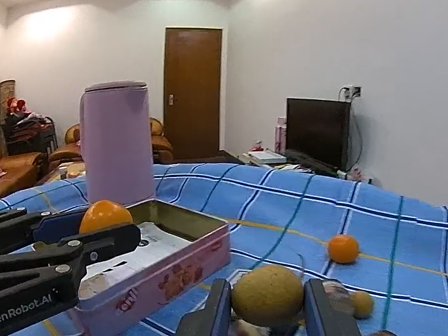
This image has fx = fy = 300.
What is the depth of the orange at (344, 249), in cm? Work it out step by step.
Actual size ≈ 4.0 cm
Edge pixels: (327, 249), (359, 249)
Size in the image = 359 − 327 = 32 px
Distance from the camera = focal length × actual size ÷ size in the image = 300 × 4.0 ÷ 32 = 37.5 cm
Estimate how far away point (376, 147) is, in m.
1.74
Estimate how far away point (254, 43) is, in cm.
320.4
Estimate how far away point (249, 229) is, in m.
0.44
